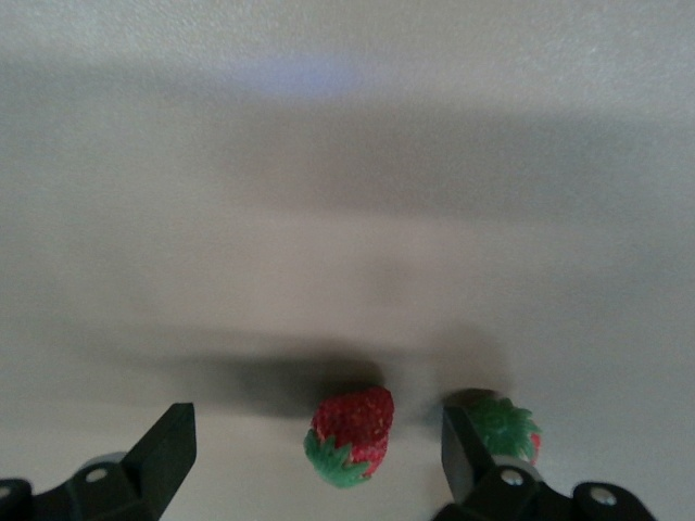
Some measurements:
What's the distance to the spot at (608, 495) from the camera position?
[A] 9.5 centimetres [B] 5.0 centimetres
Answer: A
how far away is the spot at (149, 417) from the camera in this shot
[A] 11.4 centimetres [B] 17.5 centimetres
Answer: B
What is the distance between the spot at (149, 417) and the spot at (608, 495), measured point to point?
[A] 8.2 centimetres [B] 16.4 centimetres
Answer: B
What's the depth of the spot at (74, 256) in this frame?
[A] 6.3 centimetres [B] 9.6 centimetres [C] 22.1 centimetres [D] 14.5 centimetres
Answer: D
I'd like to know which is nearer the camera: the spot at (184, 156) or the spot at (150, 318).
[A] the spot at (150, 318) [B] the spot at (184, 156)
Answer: B
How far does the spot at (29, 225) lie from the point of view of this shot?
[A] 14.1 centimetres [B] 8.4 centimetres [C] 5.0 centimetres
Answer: A
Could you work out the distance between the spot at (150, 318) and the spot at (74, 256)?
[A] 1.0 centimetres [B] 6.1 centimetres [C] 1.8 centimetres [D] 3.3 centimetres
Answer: D
